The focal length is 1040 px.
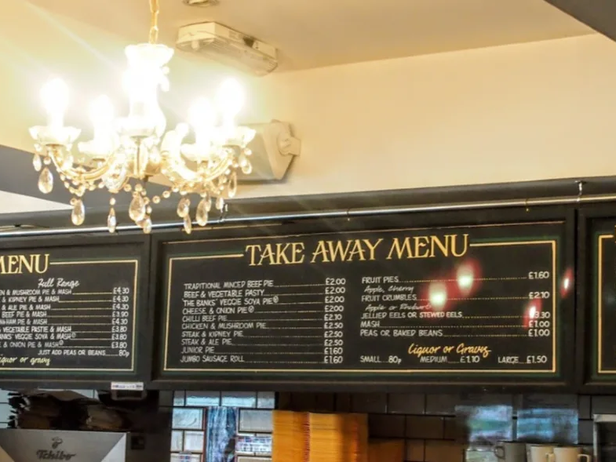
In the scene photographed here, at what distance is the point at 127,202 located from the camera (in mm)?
4821

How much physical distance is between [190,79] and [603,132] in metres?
1.68

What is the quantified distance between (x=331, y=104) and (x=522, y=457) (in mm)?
1613

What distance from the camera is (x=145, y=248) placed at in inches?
180

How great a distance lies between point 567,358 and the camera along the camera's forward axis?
365cm

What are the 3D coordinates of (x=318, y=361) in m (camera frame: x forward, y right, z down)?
(4.13, 0.04, 0.52)

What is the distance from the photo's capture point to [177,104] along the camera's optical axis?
4363mm

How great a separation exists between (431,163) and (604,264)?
0.82 meters

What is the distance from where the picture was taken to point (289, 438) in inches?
168

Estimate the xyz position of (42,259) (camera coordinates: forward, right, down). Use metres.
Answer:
(4.86, -1.24, 0.13)

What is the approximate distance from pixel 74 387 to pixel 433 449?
5.27 feet

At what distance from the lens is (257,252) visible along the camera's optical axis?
171 inches

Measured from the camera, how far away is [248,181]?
14.9 feet

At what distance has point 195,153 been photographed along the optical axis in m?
2.90

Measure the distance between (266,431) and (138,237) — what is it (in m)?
1.02

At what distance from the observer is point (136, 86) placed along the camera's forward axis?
277cm

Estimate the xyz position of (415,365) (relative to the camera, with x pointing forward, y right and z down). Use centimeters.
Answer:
(393, 41, 51)

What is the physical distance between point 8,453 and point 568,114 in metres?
3.04
